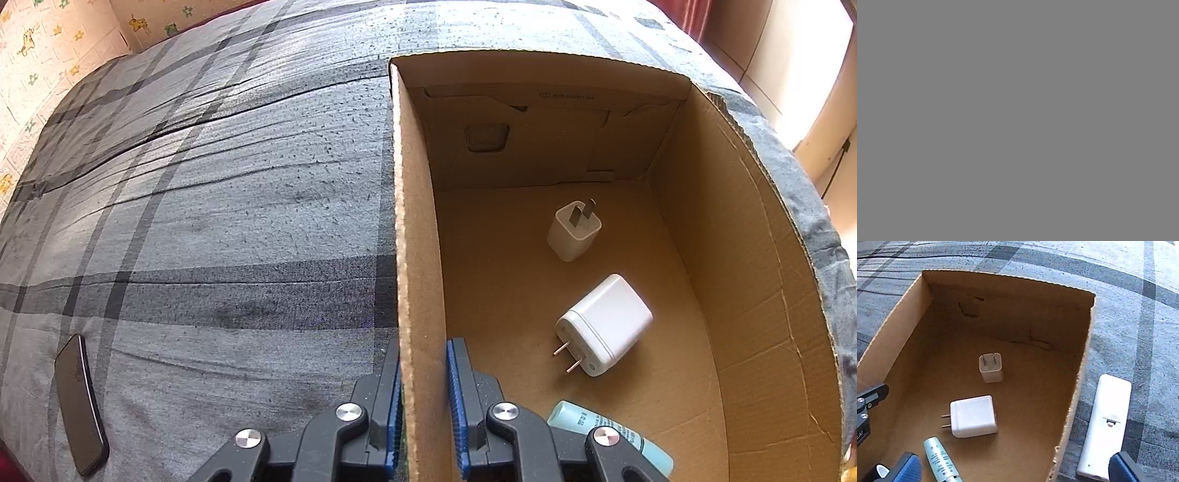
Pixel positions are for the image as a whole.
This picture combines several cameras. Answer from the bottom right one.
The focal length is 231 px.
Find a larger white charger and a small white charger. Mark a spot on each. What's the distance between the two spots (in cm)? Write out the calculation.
Larger white charger: at (973, 416), depth ≈ 25.1 cm
Small white charger: at (990, 368), depth ≈ 27.5 cm
Gap across the image ≈ 5.8 cm
Depth gap = 27.5 − 25.1 = 2.4 cm
Total distance = √(gap across the image² + depth gap²) = √(5.8² + 2.4²) = 6.3 cm
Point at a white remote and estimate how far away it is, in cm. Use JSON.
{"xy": [1103, 428], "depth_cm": 25.2}
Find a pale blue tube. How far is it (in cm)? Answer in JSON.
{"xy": [946, 472], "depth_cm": 22.9}
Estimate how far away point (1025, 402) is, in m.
0.283
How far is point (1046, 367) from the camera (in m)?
0.300
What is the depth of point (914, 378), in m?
0.302
